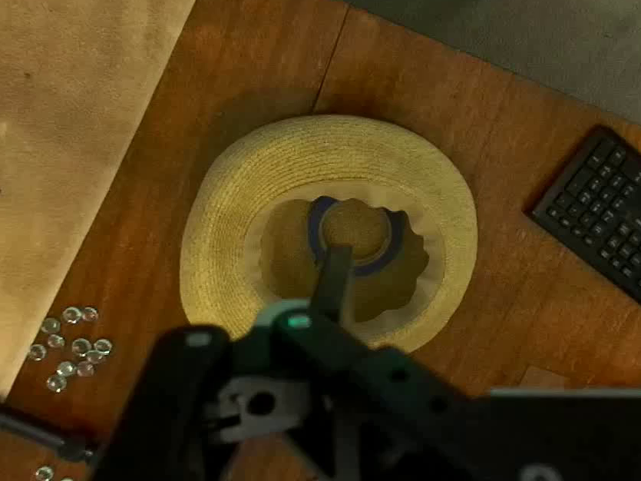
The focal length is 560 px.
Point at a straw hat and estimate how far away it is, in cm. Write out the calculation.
Location: (328, 180)
Opposite edges: (188, 219), (476, 241)
Span in the image = sqrt((476 - 188)^2 + (241 - 219)^2) = 289 px
Real span: about 30.1 cm
Distance = focal length * real span / span in the image = 560 * 30.1 / 289 = 58.3 cm
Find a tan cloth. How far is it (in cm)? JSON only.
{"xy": [39, 34], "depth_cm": 59.8}
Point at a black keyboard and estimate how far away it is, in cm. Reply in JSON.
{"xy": [612, 209], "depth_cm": 66.5}
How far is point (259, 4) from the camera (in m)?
0.607
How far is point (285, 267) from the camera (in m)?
0.643
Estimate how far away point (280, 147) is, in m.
0.546
